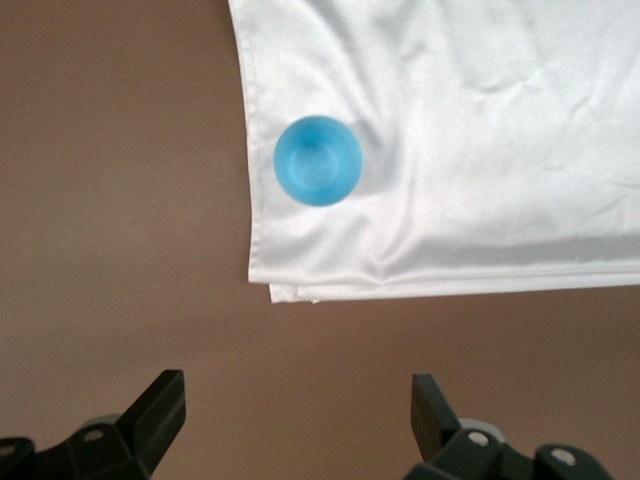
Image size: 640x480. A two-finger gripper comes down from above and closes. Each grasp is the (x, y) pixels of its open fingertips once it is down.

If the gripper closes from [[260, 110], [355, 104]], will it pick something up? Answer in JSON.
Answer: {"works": false, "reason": "slips"}

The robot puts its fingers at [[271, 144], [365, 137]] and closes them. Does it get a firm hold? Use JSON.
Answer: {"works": true}

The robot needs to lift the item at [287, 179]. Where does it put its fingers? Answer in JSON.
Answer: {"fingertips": [[293, 206], [314, 114]]}

